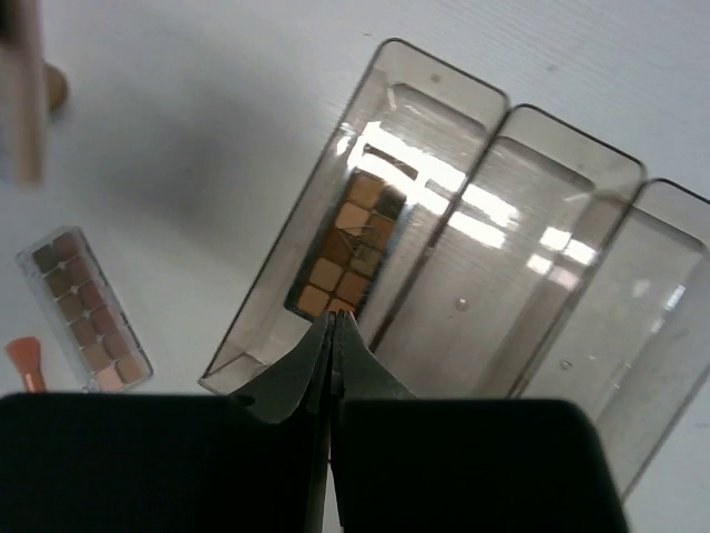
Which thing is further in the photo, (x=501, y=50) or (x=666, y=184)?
(x=501, y=50)

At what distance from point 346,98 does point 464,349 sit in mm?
189

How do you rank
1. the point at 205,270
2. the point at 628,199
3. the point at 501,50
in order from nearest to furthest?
the point at 628,199
the point at 501,50
the point at 205,270

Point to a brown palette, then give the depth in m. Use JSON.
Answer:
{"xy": [350, 238], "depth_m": 0.296}

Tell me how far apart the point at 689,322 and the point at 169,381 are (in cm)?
36.3

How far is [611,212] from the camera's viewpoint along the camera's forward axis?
0.278 meters

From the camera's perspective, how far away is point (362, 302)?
0.980ft

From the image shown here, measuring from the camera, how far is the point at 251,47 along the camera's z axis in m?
0.303

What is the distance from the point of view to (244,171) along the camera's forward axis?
0.309 m

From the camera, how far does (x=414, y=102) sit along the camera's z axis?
0.952ft

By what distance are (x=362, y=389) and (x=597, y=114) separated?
0.909 feet

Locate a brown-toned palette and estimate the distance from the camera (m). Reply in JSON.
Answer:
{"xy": [88, 310], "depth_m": 0.329}

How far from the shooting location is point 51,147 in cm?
32.8

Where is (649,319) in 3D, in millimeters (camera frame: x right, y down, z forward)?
(192, 30, 280)

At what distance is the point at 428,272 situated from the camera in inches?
11.65

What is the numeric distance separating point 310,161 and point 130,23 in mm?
169

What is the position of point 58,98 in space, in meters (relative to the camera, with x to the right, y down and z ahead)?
(-0.220, -0.129, 0.318)

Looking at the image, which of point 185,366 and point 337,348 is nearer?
point 337,348

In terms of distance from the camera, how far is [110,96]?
1.047 ft
